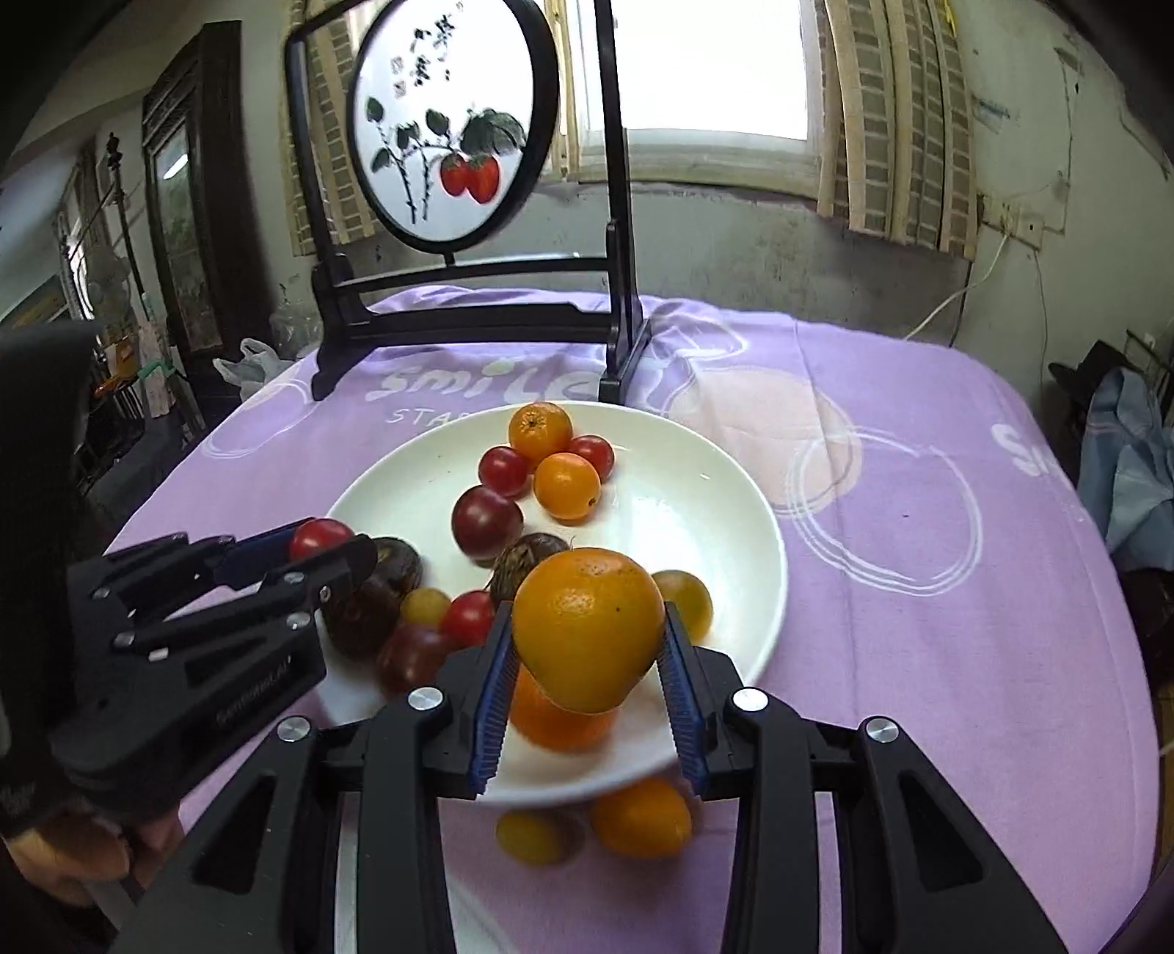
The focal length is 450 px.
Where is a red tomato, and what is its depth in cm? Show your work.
Pixel: (596, 452)
Opposite edges: (577, 436), (612, 468)
Size in pixels = sqrt((612 - 577)^2 + (468 - 436)^2) = 47 px
Real size ≈ 3.0 cm
Distance from the camera = focal length * real size / size in pixels = 450 * 3.0 / 47 = 28.7 cm
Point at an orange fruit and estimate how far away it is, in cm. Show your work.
Pixel: (588, 610)
Opposite edges: (537, 683), (636, 563)
Size in pixels = sqrt((636 - 537)^2 + (683 - 563)^2) = 156 px
Real size ≈ 3.7 cm
Distance from the camera = focal length * real size / size in pixels = 450 * 3.7 / 156 = 10.7 cm
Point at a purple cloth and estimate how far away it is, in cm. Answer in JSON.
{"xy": [955, 597], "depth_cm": 19.3}
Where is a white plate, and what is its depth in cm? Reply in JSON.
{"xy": [679, 505], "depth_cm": 26.5}
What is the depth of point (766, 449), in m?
0.299
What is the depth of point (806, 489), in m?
0.270
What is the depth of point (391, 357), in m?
0.483
